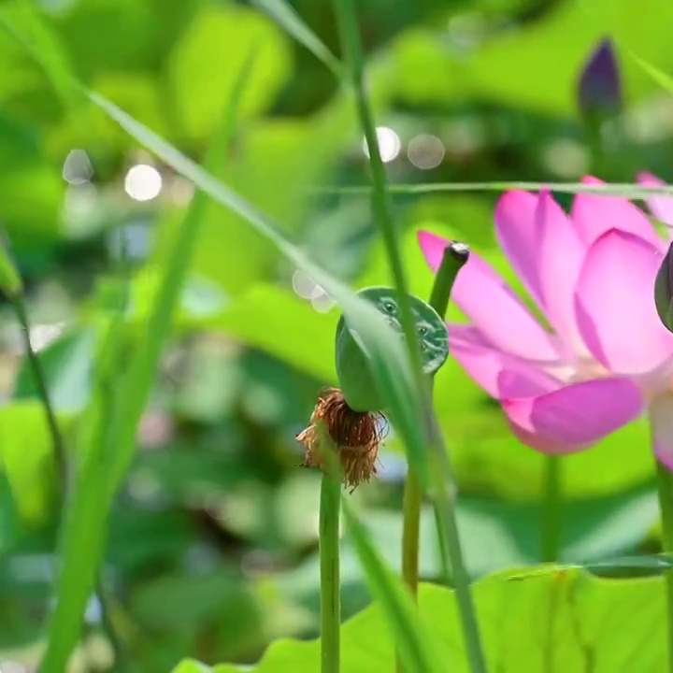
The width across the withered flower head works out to 4 cm.
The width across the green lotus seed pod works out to 5 cm.
